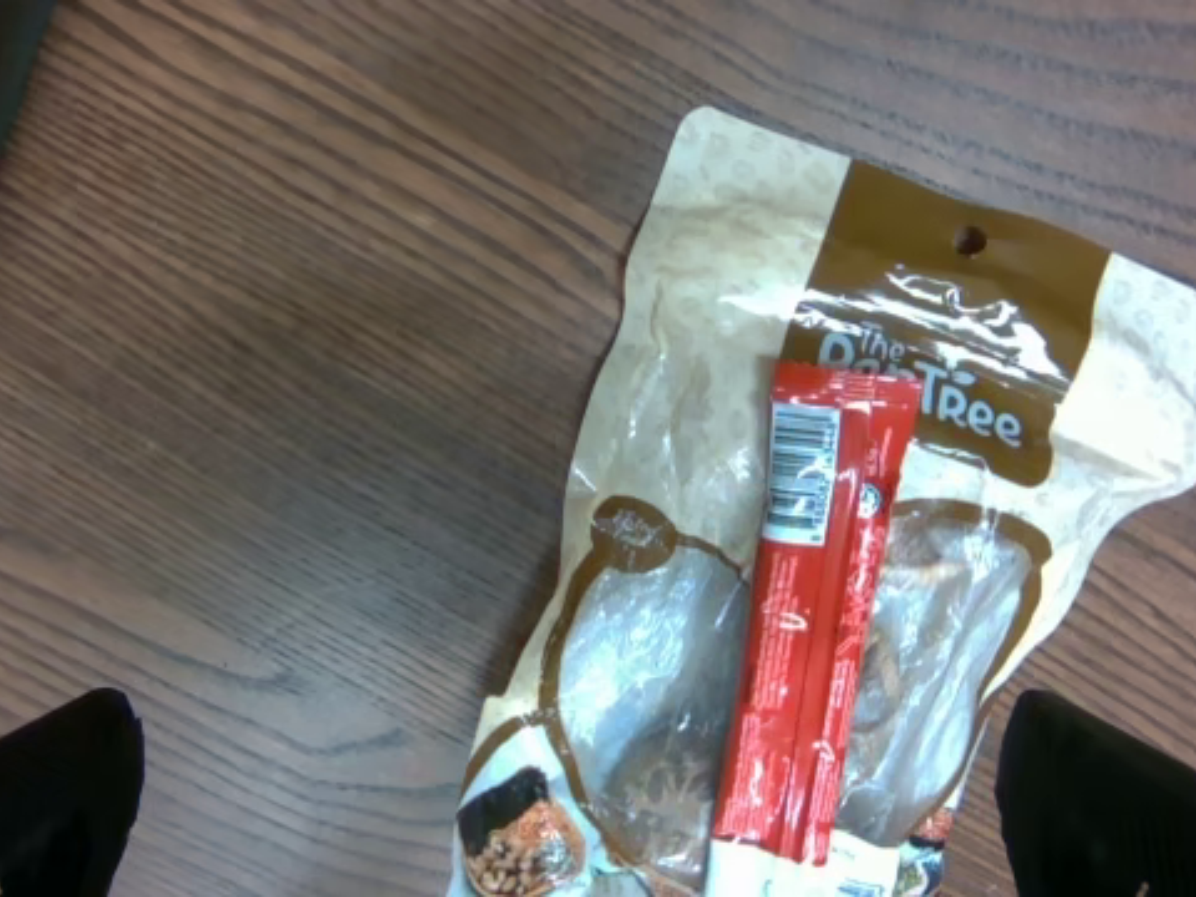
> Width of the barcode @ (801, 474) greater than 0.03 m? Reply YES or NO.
NO.
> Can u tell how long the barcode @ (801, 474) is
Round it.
About 0.03 m, I think.
